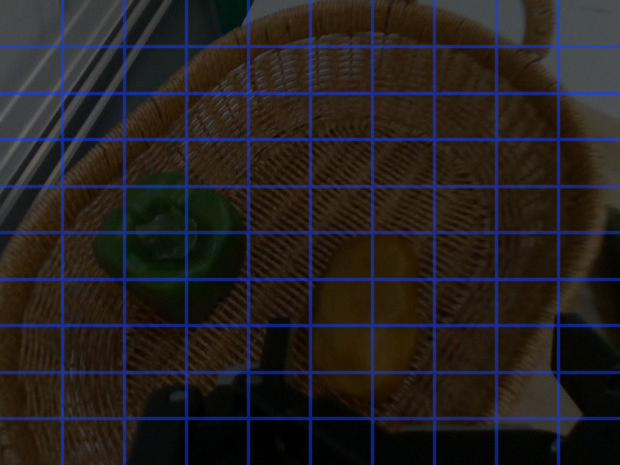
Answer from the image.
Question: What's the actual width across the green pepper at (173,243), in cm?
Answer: about 7.8cm

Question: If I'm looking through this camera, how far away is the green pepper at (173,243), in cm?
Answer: about 30.9cm

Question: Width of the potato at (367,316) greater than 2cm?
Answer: yes

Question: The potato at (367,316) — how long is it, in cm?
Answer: about 8.8cm

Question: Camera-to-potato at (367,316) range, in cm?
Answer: about 29.6cm

